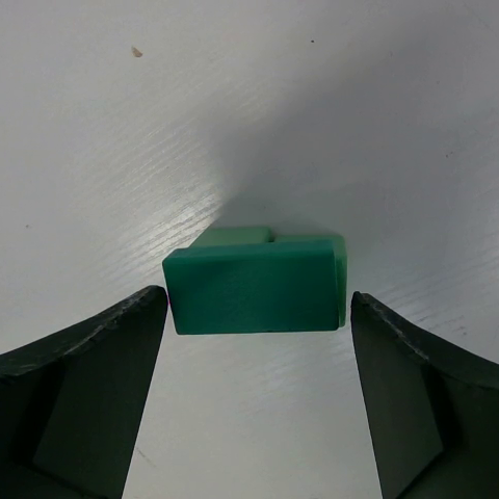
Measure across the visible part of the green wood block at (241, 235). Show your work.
Physical size ~ 3.1 cm
Edge pixels: (197, 237), (271, 234)
Apparent size = sqrt((271 - 197)**2 + (237 - 234)**2) = 74 px
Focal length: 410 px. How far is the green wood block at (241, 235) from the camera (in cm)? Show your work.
Depth = focal length * physical size / apparent size = 410 * 3.1 / 74 = 17.2 cm
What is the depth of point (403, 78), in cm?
15.5
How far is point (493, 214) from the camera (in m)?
0.167
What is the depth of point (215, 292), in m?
0.139
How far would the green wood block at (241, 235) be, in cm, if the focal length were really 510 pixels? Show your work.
Depth = focal length * physical size / apparent size = 510 * 3.1 / 74 = 21.4 cm
